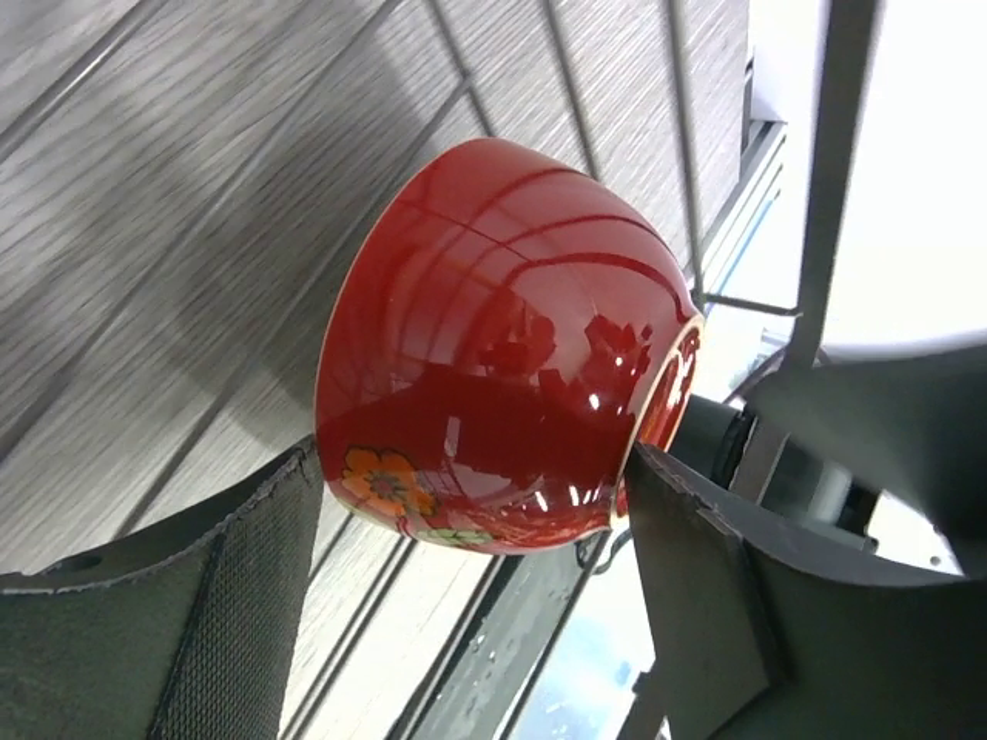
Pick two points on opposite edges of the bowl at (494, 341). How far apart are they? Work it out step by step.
Actual size: about 9.7 cm
Edge pixels: (435, 543), (583, 172)
Size in pixels = sqrt((583 - 435)^2 + (543 - 172)^2) = 399 px
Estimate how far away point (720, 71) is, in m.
0.369
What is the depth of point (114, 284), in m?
0.128
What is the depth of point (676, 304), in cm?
14.0
